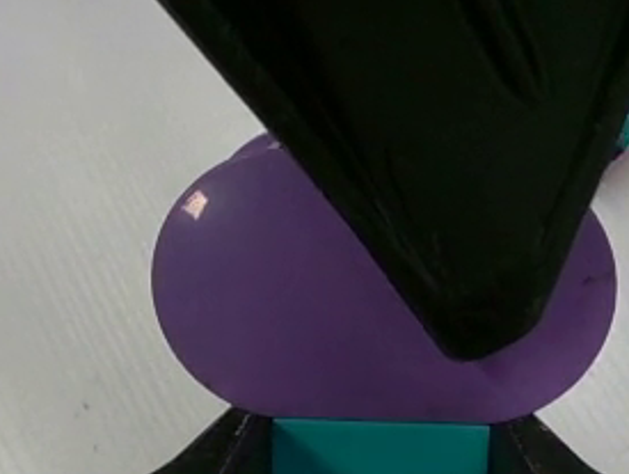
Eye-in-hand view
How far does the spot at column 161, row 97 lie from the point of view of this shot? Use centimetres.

About 35.3 cm.

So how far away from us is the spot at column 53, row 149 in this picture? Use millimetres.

It's about 348 mm away.

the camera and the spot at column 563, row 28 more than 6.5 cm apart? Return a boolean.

true

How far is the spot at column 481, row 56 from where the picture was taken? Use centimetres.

Maybe 8.7 cm.

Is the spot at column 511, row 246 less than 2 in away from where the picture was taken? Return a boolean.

false

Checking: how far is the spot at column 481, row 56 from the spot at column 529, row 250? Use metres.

0.027 m or so.

